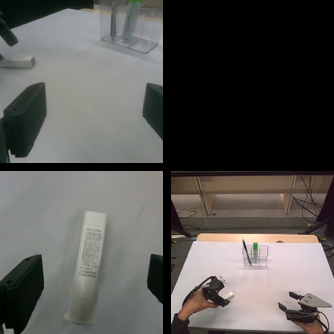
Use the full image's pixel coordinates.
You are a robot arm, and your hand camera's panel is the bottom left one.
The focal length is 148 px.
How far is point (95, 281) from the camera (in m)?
0.115
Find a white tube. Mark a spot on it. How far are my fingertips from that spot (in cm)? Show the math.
Where the fingertips would meet: pixel (96, 262), depth ≈ 11.4 cm
White tube: pixel (86, 269), depth ≈ 11.5 cm
Ahead = object depth − fingertip depth = 11.5 − 11.4 = 0.1 cm
Right of the fingertips ≈ -0.8 cm
Down from the fingertips ≈ 0.6 cm
Total distance = √(ahead² + right² + down²) = √(0.1² + (-0.8)² + 0.6²) = 1.0 cm
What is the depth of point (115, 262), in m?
0.137
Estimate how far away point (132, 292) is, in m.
0.136
